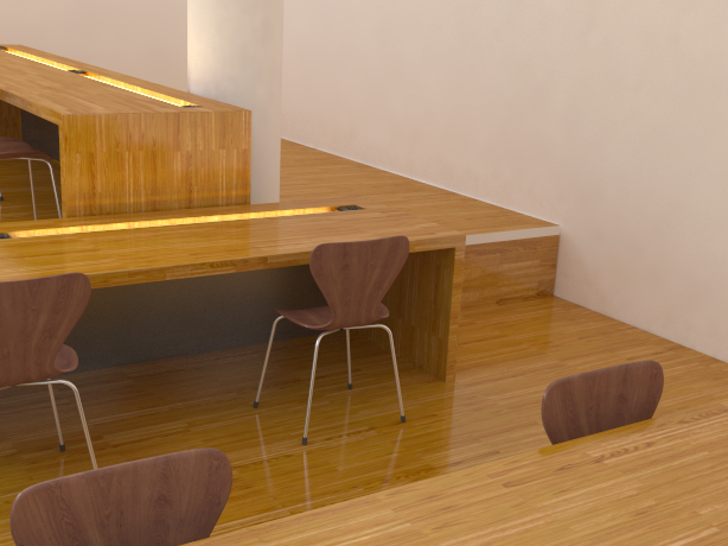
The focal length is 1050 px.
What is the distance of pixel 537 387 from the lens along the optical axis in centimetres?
418

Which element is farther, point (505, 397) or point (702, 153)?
point (702, 153)

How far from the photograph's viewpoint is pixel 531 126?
5.51m

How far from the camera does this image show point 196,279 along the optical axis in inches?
169

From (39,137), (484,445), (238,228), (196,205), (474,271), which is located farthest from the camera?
(39,137)

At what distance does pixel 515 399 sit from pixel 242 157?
1471mm

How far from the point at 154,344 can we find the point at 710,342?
2.43 metres

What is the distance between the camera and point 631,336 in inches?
192

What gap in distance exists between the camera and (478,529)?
1.83 metres

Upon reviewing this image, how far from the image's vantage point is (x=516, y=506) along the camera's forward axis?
1919 millimetres

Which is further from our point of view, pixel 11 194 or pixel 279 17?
pixel 11 194

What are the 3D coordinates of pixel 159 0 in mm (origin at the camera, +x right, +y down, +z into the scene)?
(-1467, -1957, 7757)

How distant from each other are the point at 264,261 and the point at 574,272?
2.25 meters

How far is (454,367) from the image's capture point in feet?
13.8

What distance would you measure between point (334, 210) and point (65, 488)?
275 cm

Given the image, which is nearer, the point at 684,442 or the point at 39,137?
the point at 684,442

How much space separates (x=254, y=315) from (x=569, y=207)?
1.81 m

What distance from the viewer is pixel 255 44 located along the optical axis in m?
4.70

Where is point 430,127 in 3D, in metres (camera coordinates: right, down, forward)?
(0.40, -0.86, 6.25)

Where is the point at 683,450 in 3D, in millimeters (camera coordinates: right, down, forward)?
(679, 377, 2188)

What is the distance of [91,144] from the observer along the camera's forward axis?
398 centimetres

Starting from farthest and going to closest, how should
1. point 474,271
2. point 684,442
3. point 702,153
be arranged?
point 474,271, point 702,153, point 684,442

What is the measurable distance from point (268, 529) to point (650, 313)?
138 inches
